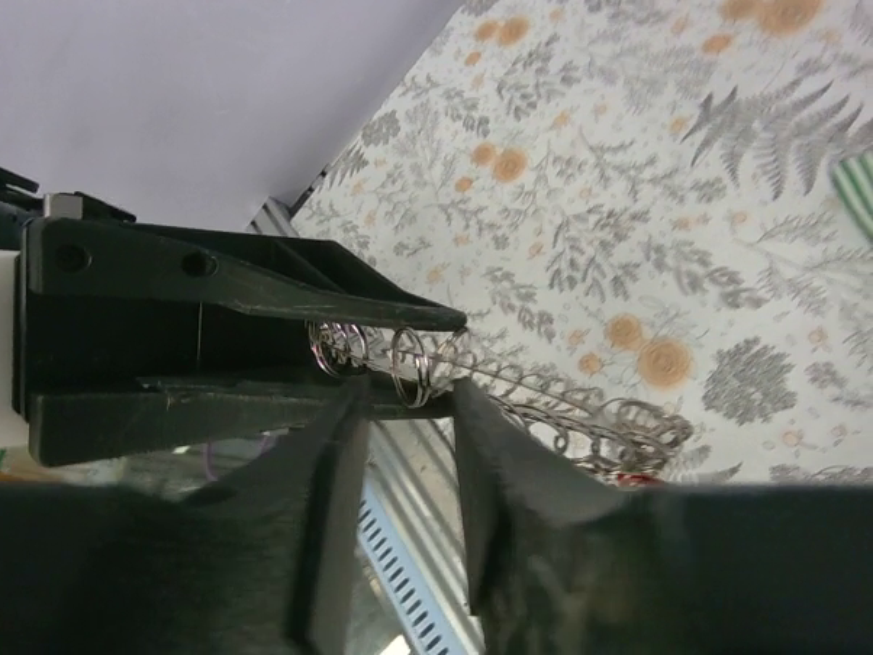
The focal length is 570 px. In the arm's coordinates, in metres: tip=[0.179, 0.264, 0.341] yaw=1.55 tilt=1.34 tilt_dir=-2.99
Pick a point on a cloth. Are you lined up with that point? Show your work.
Cloth: at (590, 173)
Spot straight below the gripper: (698, 491)
Gap right in the image: about -0.040 m
Gap up in the image: about 0.289 m
Image right, in the arm's axes = (cos(yaw), sin(yaw)) = (cos(1.55), sin(1.55)) = (0.021, 1.000)
Image up, in the arm's axes = (-sin(yaw), cos(yaw)) = (-1.000, 0.021)
Move = gap right * image right + gap up * image up = -0.040 * (0.021, 1.000) + 0.289 * (-1.000, 0.021) = (-0.290, -0.034) m
New position = tip + move = (0.179, 0.264) + (-0.290, -0.034) = (-0.111, 0.230) m
Distance to move = sqrt((-0.290)^2 + (-0.034)^2) = 0.292 m
Lined up (within 0.02 m)? 0.292 >= 0.02, so no
